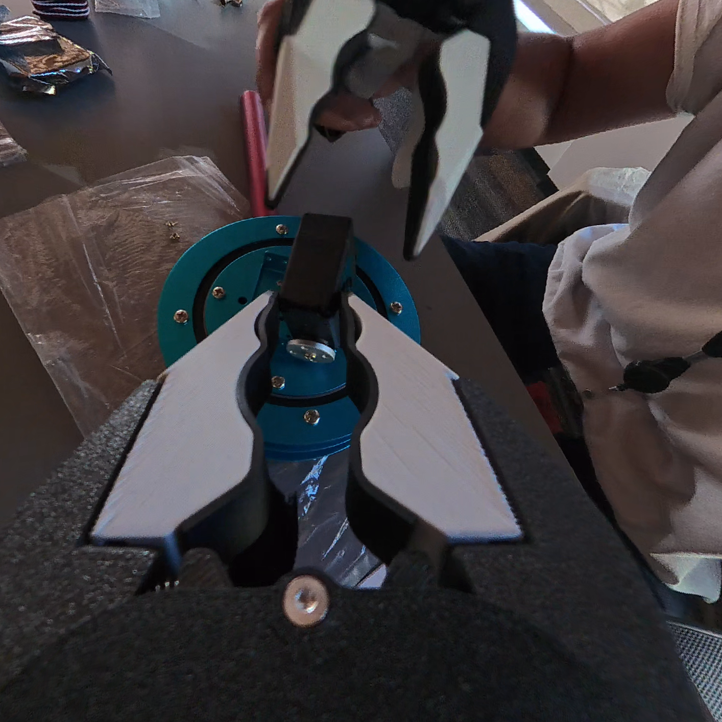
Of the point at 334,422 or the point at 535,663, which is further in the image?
the point at 334,422

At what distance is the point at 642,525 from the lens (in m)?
0.453

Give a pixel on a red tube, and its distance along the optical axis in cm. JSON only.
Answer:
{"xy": [254, 146], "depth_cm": 30.8}

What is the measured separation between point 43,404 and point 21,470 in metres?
0.034

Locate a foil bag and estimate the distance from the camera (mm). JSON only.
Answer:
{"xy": [33, 51], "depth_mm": 287}

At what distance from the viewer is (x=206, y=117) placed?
0.332 m

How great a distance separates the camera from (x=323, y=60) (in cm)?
15.3

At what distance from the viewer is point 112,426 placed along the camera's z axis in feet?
0.251

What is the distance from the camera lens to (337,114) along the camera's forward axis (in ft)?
0.754

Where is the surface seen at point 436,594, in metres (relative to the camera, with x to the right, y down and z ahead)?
(0.009, 0.029, 0.056)

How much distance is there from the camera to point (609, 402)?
0.458 metres

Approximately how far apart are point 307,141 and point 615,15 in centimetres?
191.2

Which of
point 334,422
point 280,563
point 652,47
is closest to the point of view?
point 334,422

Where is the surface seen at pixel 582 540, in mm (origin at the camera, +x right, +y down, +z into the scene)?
(32, 27, 69)

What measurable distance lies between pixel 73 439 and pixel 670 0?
538mm

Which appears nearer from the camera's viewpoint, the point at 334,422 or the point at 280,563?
the point at 334,422

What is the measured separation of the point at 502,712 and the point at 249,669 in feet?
0.089

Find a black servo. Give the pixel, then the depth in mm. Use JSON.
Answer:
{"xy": [317, 263], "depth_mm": 143}

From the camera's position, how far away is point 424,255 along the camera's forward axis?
0.330 metres

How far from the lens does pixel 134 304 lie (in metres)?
0.242
